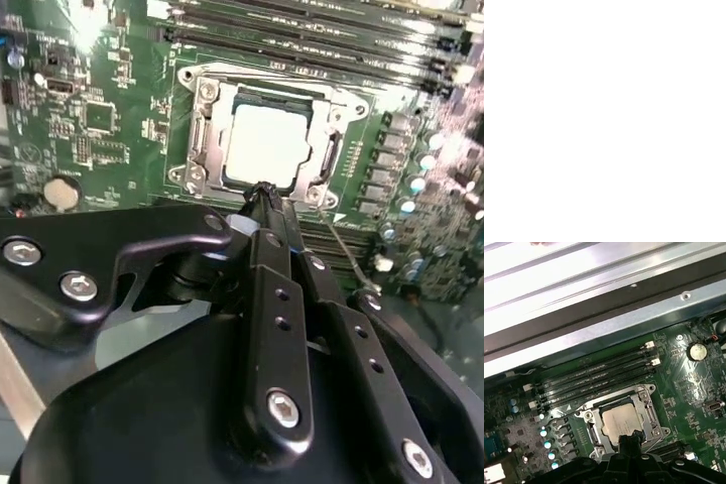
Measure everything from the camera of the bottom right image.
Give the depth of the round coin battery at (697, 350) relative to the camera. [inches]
Roughly 9.1 in.
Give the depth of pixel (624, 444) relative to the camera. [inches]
Roughly 5.4 in.
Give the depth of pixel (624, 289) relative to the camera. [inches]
Roughly 3.6 in.
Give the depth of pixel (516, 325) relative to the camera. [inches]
Roughly 3.7 in.
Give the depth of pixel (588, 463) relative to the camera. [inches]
Roughly 4.2 in.
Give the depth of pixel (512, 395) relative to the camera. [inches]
Roughly 9.8 in.
